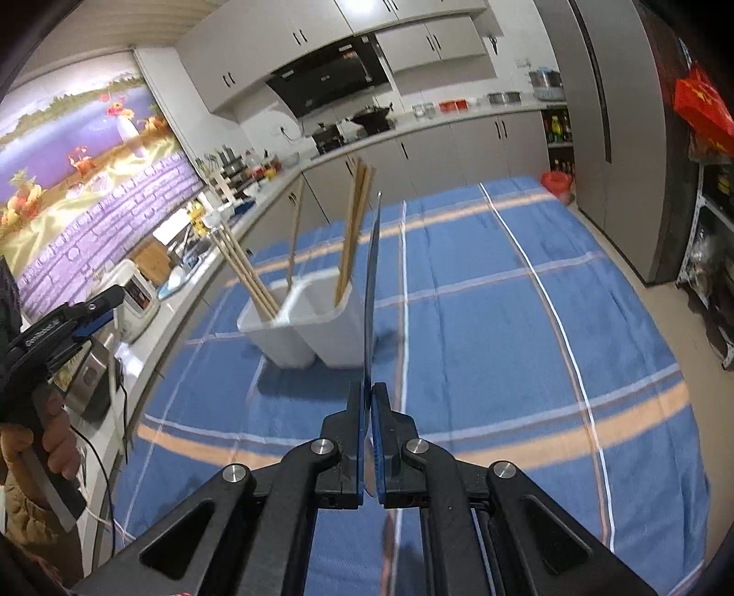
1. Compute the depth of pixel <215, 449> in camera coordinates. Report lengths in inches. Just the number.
12.6
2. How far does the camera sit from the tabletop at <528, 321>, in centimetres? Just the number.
28.1
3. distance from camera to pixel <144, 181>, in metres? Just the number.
1.167
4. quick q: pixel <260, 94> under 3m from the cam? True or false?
true
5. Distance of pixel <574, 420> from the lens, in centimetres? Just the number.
18.8
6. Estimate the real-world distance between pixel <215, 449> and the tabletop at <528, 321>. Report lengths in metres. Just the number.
0.431
